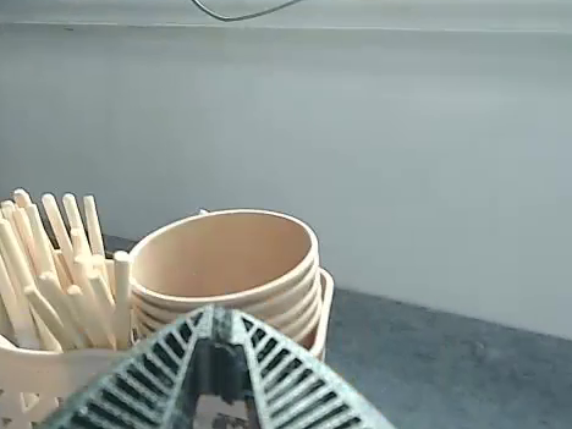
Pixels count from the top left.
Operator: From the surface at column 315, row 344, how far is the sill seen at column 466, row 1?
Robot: roughly 10.5 inches
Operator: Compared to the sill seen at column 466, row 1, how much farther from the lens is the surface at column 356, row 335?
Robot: roughly 3.9 inches
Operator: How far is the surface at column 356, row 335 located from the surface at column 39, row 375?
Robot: roughly 11.9 inches
